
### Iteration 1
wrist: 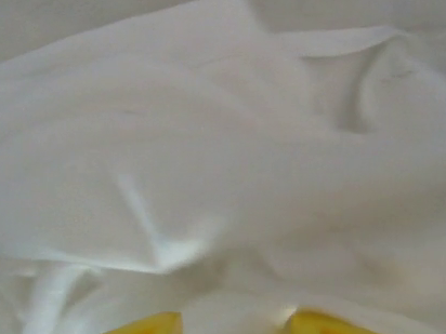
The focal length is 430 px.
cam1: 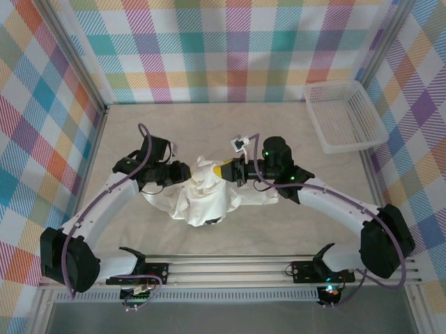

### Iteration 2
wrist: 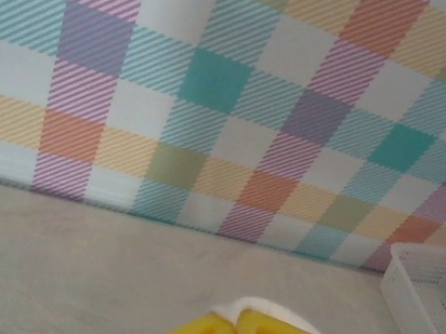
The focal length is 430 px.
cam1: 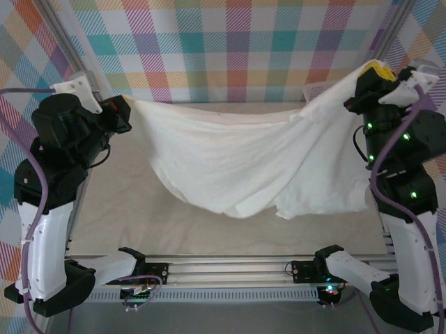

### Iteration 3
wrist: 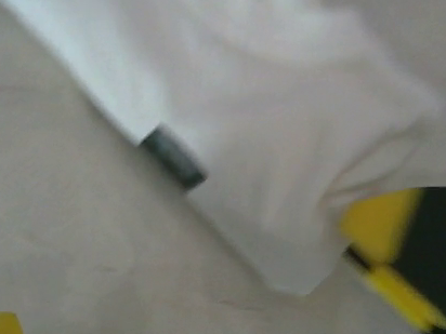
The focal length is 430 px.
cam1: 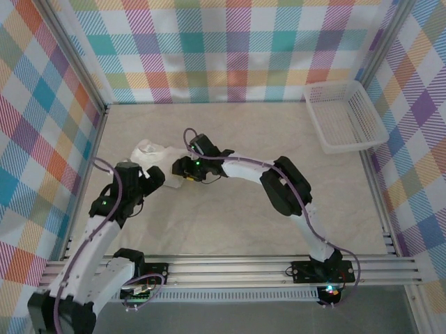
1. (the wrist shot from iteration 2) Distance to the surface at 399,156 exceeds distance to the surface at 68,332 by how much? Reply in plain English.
Along the viewing axis, the surface at 399,156 lies beyond the surface at 68,332 by 15.7 centimetres.
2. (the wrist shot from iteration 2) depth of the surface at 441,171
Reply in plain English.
The range from the camera to the surface at 441,171 is 76.5 centimetres.
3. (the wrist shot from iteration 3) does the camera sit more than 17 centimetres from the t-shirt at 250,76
Yes.
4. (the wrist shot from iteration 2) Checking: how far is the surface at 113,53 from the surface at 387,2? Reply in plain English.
The Euclidean distance from the surface at 113,53 to the surface at 387,2 measures 37.3 centimetres.
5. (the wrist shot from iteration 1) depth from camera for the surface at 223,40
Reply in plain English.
The camera is separated from the surface at 223,40 by 25.3 centimetres.
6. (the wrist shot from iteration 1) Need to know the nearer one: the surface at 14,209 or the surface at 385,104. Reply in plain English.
Comparing the surface at 14,209 and the surface at 385,104, the smaller distance from the camera belongs to the surface at 14,209.
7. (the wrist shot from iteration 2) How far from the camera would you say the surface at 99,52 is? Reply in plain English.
Measured from the camera, the surface at 99,52 is 58.5 centimetres away.
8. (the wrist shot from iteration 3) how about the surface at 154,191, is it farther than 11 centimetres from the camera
Yes.
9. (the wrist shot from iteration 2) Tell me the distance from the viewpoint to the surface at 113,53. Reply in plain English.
The surface at 113,53 has a depth from the camera of 58.7 centimetres.
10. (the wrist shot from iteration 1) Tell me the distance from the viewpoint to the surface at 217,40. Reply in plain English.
The camera is separated from the surface at 217,40 by 25.1 centimetres.
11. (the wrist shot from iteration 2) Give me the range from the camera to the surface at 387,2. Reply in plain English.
The surface at 387,2 is at a depth of 55.6 centimetres.
